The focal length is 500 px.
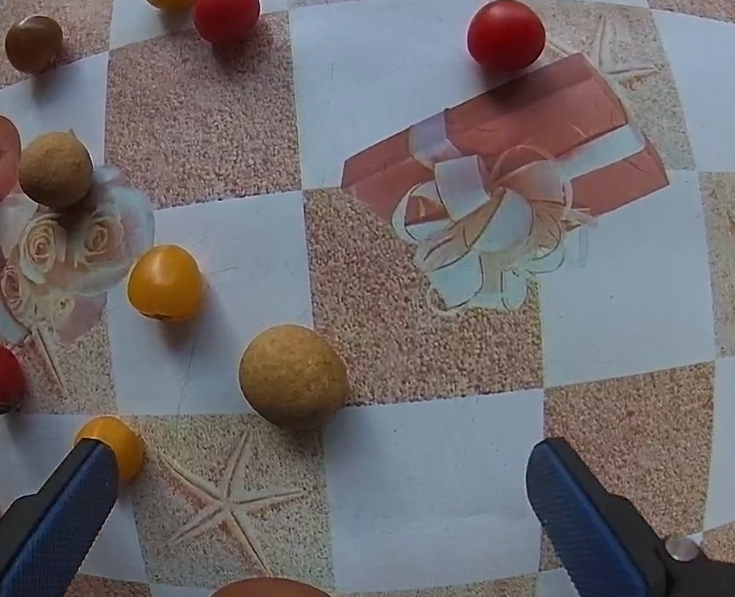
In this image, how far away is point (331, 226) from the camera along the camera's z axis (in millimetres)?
141

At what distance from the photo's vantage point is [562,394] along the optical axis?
0.139 meters

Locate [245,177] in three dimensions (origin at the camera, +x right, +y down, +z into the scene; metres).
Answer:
(-0.036, -0.036, 0.141)

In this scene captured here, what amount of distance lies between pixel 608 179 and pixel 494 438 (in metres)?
0.086

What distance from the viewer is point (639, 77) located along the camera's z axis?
0.457ft

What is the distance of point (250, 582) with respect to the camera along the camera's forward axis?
140 millimetres

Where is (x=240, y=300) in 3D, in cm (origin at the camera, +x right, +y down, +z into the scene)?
(-3.7, 0.1, 14.1)

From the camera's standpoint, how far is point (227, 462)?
0.141 meters

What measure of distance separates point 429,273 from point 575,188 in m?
0.053

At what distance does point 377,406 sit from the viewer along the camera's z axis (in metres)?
0.140

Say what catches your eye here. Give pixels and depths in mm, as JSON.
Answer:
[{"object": "tan fruit", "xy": [294, 374], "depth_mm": 117}]

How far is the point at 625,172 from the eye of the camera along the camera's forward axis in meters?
0.139

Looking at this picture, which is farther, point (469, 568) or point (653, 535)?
point (469, 568)

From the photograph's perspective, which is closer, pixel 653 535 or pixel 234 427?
pixel 653 535

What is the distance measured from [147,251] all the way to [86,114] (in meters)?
0.062

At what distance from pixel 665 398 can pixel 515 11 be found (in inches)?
4.97

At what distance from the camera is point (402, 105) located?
0.141m
